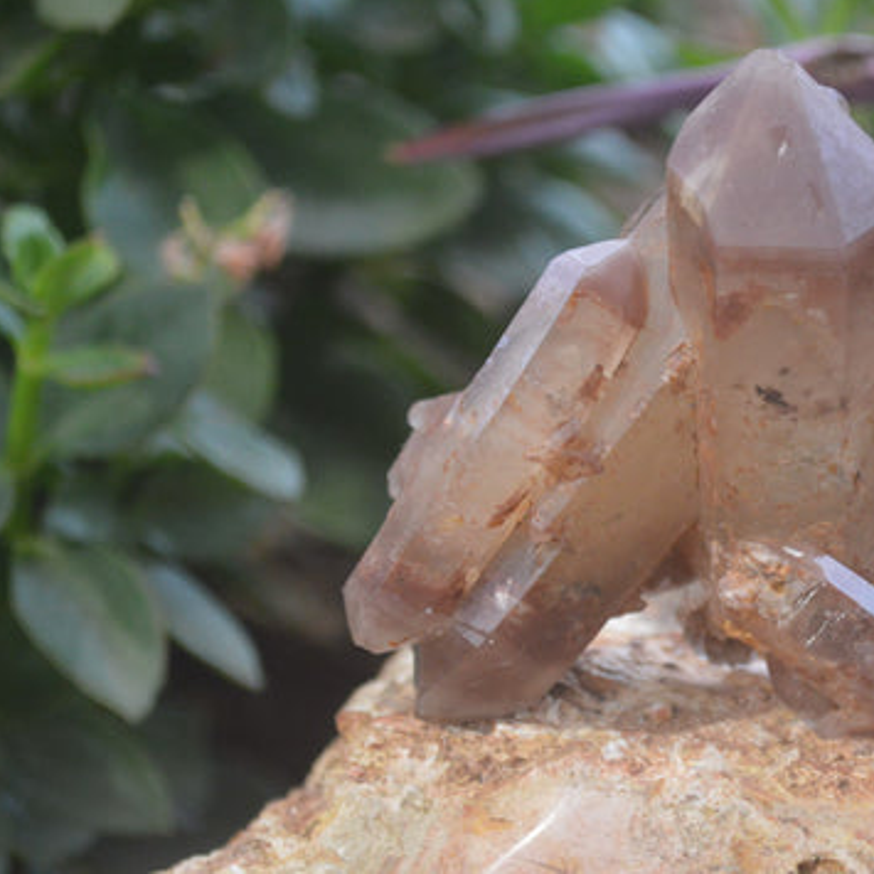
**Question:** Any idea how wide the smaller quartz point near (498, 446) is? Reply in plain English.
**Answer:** Measured across, the smaller quartz point near (498, 446) comes to 0.023 m.

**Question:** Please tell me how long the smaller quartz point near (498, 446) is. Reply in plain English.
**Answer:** In real life, the smaller quartz point near (498, 446) is about 0.070 m long.

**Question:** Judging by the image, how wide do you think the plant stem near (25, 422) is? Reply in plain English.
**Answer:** The width across the plant stem near (25, 422) works out to 0.005 m.

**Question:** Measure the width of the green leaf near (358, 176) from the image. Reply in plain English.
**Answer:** Side to side, the width of the green leaf near (358, 176) is about 0.038 m.

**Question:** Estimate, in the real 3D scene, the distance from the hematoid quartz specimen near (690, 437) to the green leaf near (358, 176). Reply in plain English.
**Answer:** Measured point to point, the hematoid quartz specimen near (690, 437) and the green leaf near (358, 176) are 0.186 m apart.

